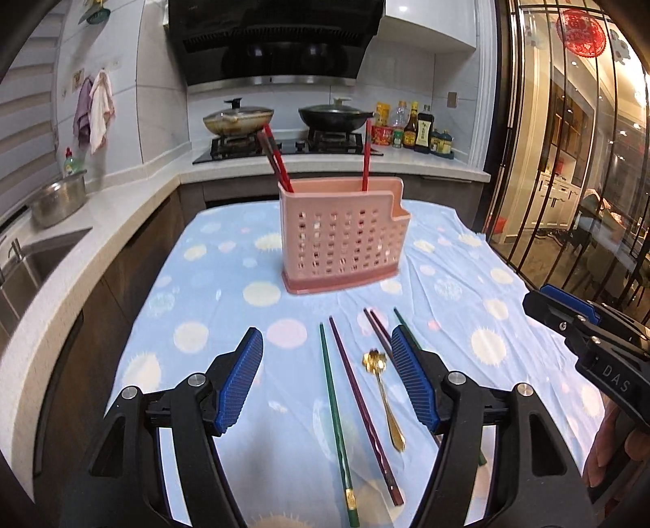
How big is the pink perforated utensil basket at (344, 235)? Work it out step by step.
Actual size: about 16.0 cm
Opposite edges: (343, 177), (348, 287)
Apparent size = sqrt((348 - 343)^2 + (287 - 177)^2) = 110 px
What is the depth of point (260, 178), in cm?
79.8
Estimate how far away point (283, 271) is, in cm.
37.8
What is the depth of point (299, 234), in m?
0.30
